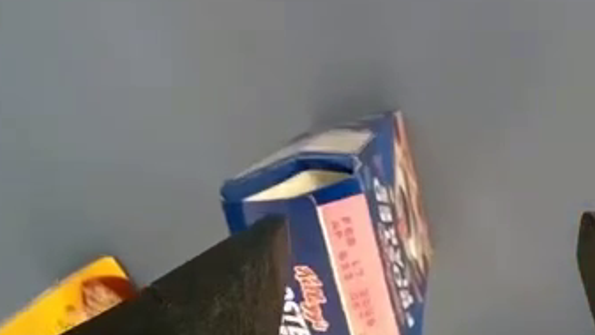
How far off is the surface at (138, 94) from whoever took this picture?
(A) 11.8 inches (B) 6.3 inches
(A)
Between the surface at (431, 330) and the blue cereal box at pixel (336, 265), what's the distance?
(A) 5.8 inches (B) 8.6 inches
(A)
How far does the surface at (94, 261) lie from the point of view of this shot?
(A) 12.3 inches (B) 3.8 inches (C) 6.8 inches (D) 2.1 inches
(A)
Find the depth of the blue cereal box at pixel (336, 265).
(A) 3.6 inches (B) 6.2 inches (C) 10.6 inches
(B)
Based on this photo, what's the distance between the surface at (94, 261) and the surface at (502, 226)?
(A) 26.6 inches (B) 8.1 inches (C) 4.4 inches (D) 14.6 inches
(B)
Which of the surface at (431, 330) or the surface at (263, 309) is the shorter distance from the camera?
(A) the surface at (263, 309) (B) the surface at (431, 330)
(A)
